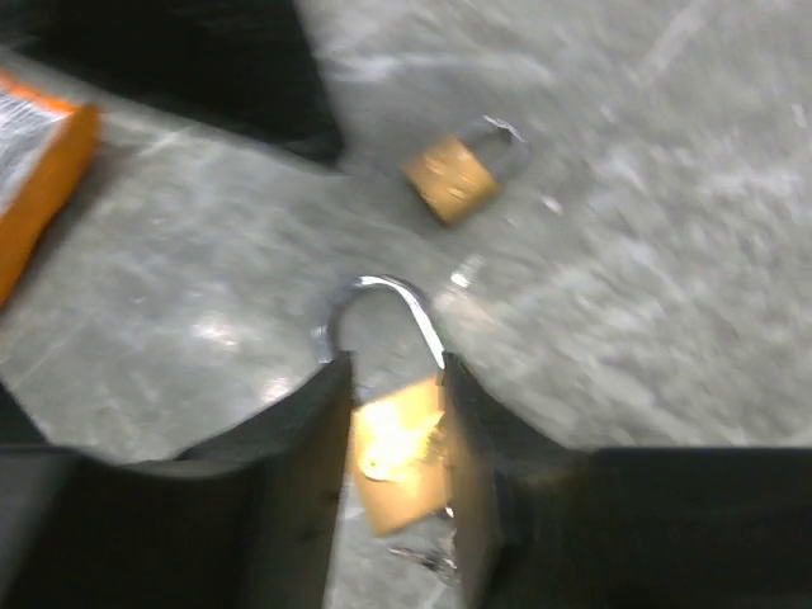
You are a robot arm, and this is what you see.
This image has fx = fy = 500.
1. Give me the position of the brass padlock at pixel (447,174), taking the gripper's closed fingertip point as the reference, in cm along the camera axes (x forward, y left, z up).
[8.9, -2.1, 7.9]
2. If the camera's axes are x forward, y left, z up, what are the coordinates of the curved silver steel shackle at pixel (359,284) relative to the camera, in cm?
[24.5, 2.7, 0.8]
